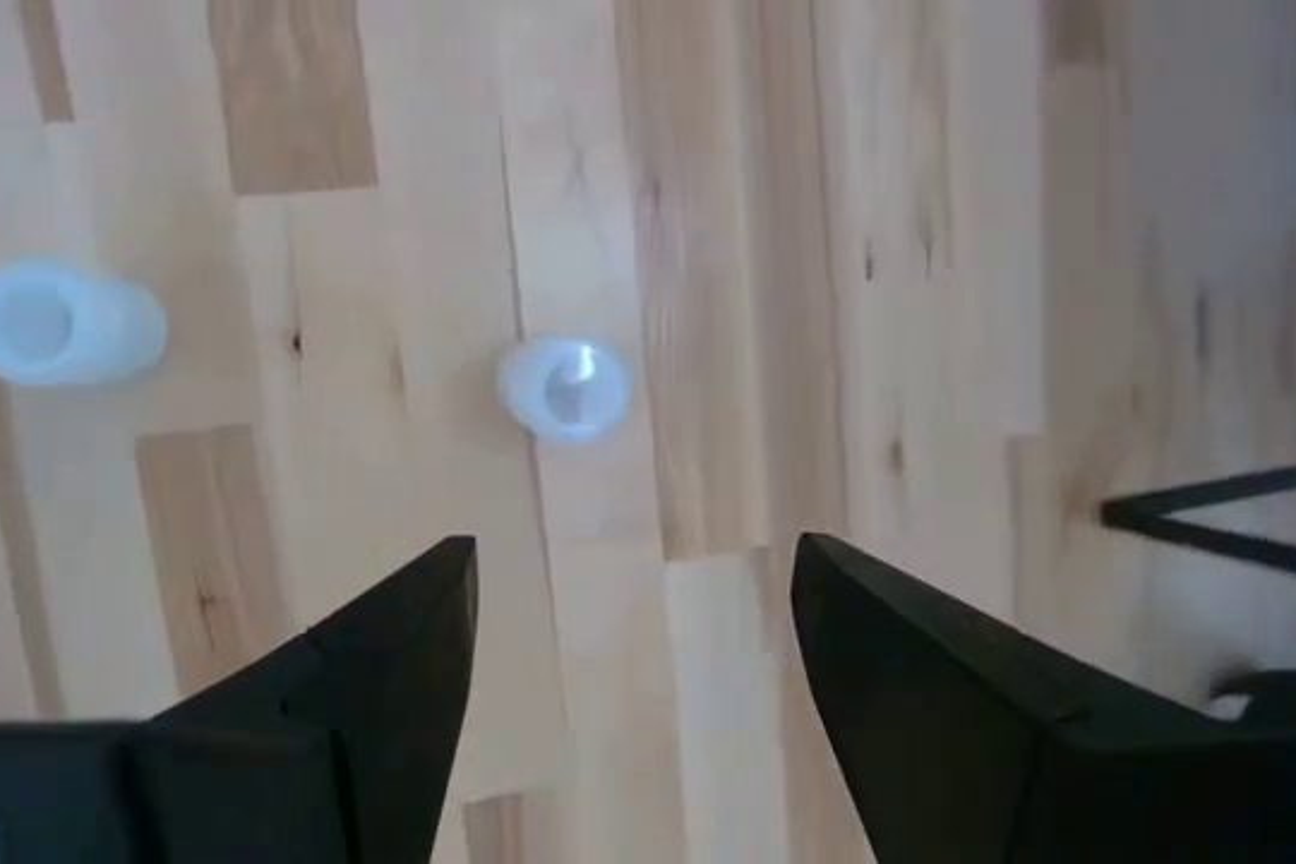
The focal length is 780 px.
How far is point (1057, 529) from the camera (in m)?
0.340
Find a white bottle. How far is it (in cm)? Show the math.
Location: (63, 327)
Endpoints: (63, 265), (63, 385)
Apparent size = 385 - 265 = 120 px
Actual size: about 3.1 cm
Distance from the camera = focal length * actual size / apparent size = 780 * 3.1 / 120 = 20.1 cm
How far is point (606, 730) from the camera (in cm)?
30.7
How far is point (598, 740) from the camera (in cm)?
30.7
